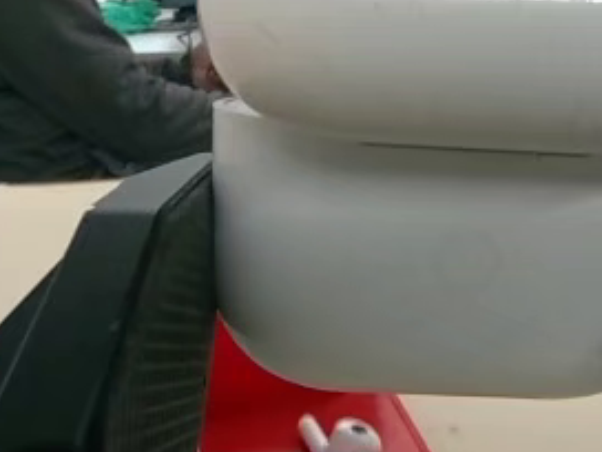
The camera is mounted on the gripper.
- I'd like to know the distance between the surface at (147, 315) and the surface at (600, 25). (Unit: cm)
- 4.6 cm
- depth of the white case at (490, 149)
(Unit: cm)
- 8.3 cm
- Compute the depth of the surface at (147, 315) in camera coordinates. (Unit: cm)
- 7.3 cm
- please estimate depth for the surface at (600, 25)
(Unit: cm)
- 7.4 cm
